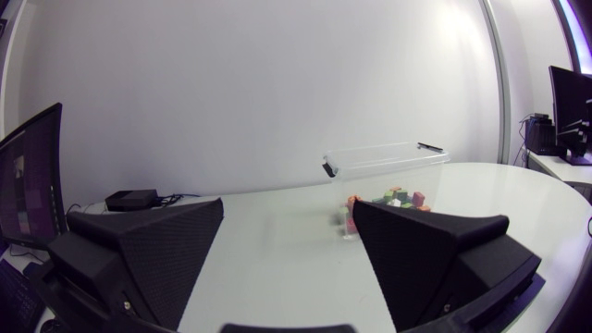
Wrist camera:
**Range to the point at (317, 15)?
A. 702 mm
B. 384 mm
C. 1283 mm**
A.

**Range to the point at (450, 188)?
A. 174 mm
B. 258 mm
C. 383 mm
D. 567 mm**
D.

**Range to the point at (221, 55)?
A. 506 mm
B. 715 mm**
B.

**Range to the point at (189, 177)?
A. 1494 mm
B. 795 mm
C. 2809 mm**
B.

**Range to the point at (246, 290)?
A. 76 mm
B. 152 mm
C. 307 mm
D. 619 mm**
C.

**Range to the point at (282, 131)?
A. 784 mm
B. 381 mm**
A.

